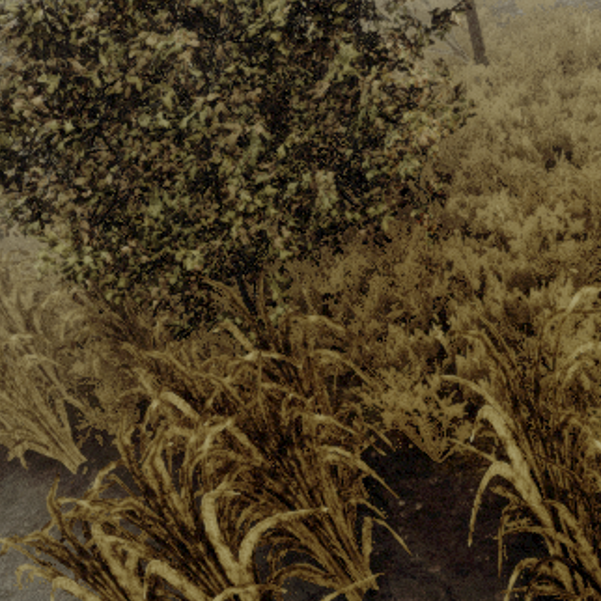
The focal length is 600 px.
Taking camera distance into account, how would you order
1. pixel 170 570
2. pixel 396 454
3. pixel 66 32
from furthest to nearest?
1. pixel 396 454
2. pixel 66 32
3. pixel 170 570

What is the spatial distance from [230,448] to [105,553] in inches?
38.7

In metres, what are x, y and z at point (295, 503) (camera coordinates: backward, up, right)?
(-3.20, -1.00, -0.05)

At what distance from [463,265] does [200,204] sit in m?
2.14

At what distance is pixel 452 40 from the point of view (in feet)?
27.4

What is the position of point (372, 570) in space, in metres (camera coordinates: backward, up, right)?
(-3.93, -1.58, 0.39)

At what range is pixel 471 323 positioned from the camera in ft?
16.3

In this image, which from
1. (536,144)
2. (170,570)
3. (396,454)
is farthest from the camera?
(536,144)

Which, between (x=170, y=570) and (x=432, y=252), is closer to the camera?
(x=170, y=570)

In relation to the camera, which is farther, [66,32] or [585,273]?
[585,273]

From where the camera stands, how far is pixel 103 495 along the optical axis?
5084 millimetres

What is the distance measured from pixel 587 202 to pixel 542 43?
4118 millimetres

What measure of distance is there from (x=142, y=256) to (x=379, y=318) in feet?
6.95

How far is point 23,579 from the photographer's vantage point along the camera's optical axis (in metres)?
4.71

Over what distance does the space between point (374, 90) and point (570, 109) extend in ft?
10.1

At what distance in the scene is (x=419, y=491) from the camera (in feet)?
13.8

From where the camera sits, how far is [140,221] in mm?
4489

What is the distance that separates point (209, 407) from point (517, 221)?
135 inches

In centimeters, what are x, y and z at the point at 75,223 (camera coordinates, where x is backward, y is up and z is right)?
(-427, 59, -170)

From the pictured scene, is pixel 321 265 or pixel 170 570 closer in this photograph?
pixel 170 570

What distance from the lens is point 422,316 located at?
16.6ft

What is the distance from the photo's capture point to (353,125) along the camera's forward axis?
181 inches

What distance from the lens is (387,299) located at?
5.44m
